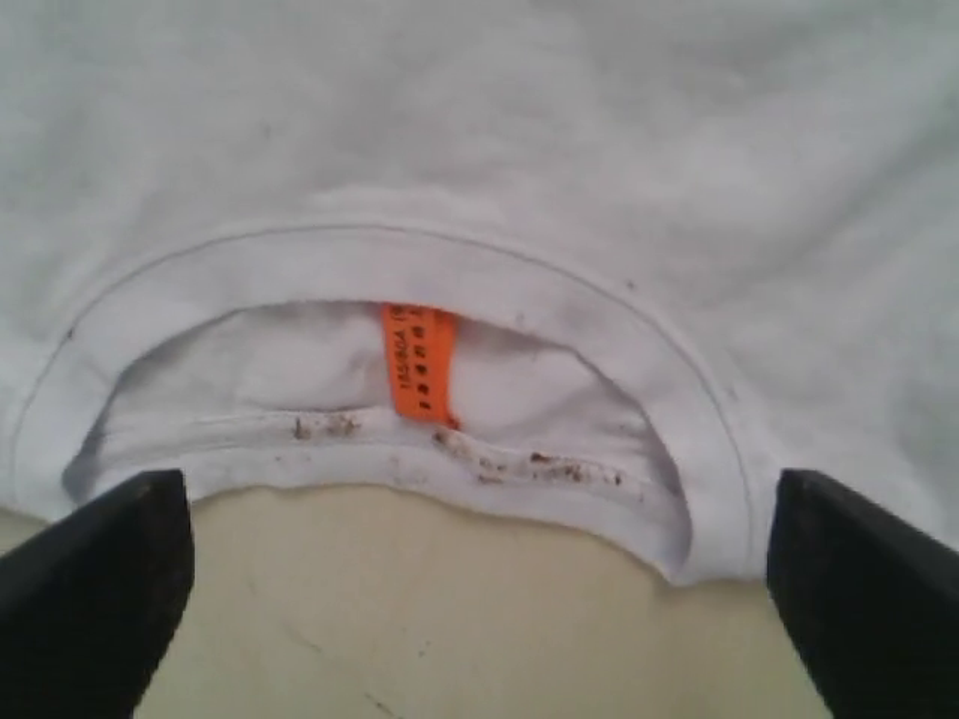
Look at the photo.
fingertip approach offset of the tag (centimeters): 7.0
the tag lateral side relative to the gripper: left
